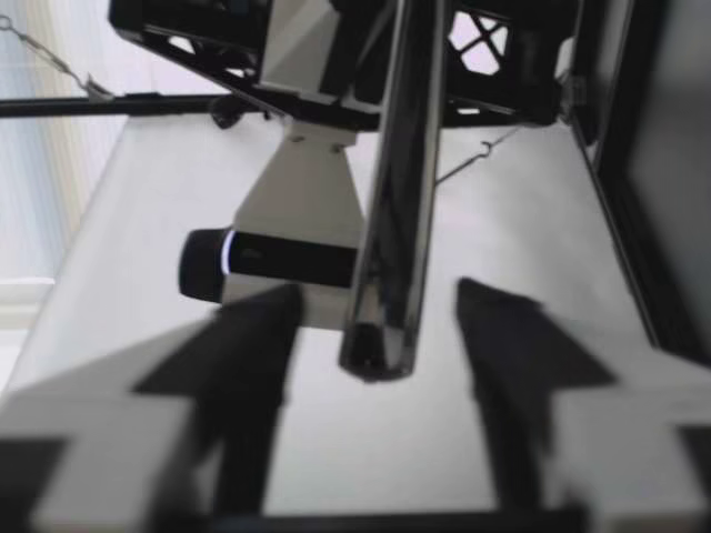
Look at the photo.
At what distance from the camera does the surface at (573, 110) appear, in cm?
Its depth is about 77.0 centimeters.

